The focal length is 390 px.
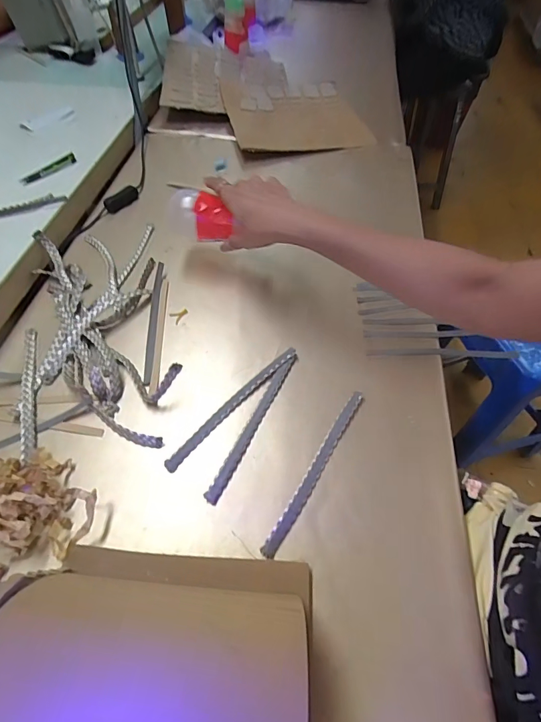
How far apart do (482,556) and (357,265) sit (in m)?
0.300

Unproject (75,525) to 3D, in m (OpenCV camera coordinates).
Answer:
(-0.178, 0.150, 0.358)

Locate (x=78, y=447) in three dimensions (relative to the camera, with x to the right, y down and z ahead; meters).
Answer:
(-0.198, 0.088, 0.402)

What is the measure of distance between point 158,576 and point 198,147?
29.77 inches

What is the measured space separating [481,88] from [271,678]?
2.640m

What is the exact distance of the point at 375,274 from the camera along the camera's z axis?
1.314ft

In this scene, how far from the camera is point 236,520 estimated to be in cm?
35.8

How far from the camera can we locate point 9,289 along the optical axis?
1.664ft

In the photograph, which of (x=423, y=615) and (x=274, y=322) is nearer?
(x=423, y=615)

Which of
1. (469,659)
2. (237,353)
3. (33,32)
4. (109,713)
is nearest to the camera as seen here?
(109,713)

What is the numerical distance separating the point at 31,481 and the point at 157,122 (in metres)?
0.726

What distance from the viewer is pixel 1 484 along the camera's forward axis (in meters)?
0.341

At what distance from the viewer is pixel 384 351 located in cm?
47.3

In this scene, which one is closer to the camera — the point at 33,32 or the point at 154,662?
the point at 154,662

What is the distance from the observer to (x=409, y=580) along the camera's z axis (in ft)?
1.095

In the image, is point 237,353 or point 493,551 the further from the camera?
point 237,353

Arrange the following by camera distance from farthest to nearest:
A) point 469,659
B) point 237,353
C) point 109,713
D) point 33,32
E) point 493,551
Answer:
1. point 33,32
2. point 237,353
3. point 493,551
4. point 469,659
5. point 109,713

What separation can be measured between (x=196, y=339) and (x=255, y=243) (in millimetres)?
137

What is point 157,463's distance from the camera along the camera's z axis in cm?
39.4

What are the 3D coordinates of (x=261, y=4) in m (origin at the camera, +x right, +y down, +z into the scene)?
(-0.029, -1.152, 1.264)

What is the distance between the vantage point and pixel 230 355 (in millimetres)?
471

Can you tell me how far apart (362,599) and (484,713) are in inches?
4.14

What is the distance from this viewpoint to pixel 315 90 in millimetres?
862
